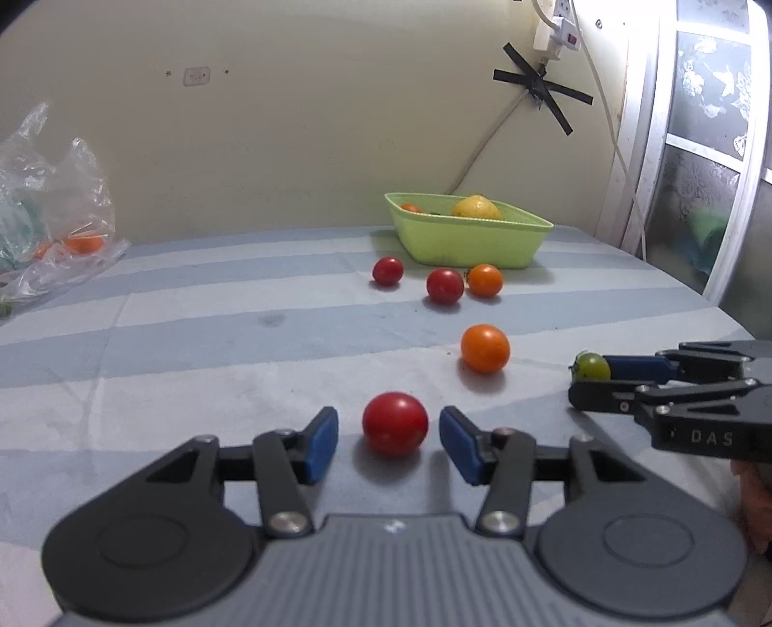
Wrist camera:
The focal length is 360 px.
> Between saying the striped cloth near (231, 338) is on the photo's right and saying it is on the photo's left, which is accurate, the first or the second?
the second
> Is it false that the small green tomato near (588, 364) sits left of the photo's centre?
yes
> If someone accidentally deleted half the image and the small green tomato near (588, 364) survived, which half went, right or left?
left
